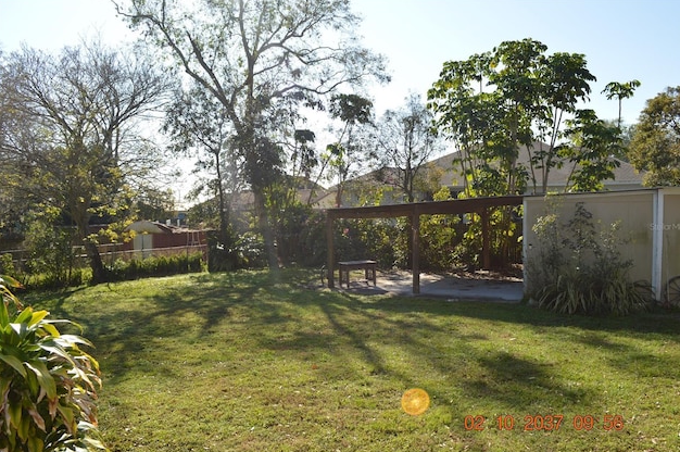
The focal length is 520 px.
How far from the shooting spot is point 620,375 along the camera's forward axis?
520cm

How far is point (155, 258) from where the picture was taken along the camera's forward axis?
17.4 metres

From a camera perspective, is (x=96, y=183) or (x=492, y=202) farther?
(x=96, y=183)

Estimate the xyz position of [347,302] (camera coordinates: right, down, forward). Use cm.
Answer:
(14, 156, 1060)

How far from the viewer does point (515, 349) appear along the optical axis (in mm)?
6357

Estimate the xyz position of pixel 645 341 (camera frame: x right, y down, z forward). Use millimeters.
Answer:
(3871, 1465, 6560)

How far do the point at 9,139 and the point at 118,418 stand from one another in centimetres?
1315

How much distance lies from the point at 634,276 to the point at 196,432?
8076 mm

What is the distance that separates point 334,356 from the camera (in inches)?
248

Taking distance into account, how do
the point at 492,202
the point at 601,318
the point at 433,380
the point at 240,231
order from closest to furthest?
the point at 433,380 → the point at 601,318 → the point at 492,202 → the point at 240,231

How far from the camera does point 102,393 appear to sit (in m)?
5.08

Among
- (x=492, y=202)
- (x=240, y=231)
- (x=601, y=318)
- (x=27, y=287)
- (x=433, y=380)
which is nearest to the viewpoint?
(x=433, y=380)

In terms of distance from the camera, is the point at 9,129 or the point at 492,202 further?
the point at 9,129

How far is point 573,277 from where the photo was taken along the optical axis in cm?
886

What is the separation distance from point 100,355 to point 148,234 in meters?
14.0

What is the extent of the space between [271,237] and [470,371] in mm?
14627

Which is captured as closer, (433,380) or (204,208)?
(433,380)

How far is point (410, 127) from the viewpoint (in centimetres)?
2415

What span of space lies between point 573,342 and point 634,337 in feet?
3.06

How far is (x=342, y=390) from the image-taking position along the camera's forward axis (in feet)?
16.5

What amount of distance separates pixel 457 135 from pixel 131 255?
1100 centimetres

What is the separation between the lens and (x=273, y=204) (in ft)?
66.4

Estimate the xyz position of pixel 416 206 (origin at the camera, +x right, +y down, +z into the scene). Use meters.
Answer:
(1.66, -0.41, 11.26)
